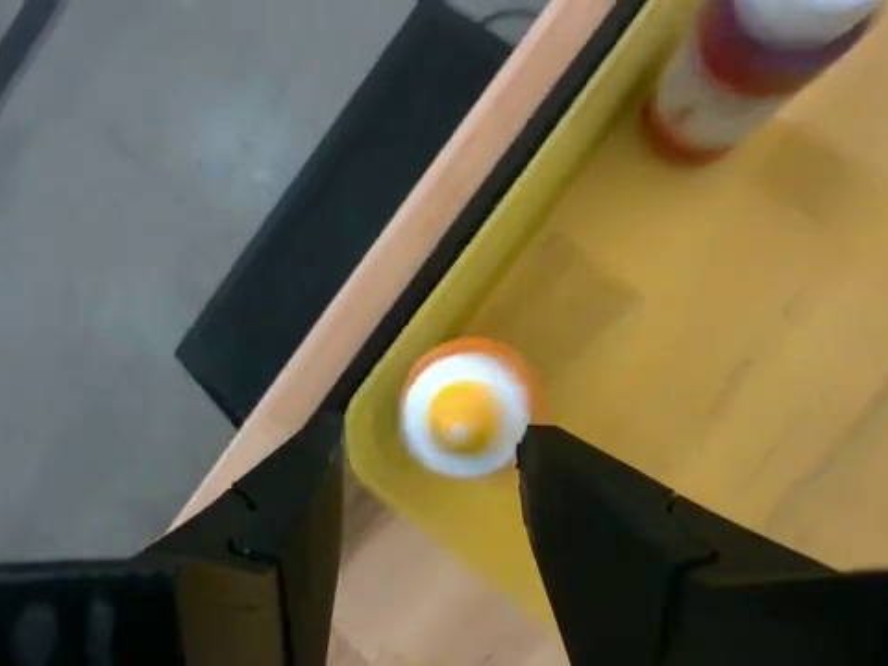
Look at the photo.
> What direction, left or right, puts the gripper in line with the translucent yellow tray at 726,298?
right
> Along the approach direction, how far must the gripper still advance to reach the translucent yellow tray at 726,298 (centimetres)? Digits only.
10.5
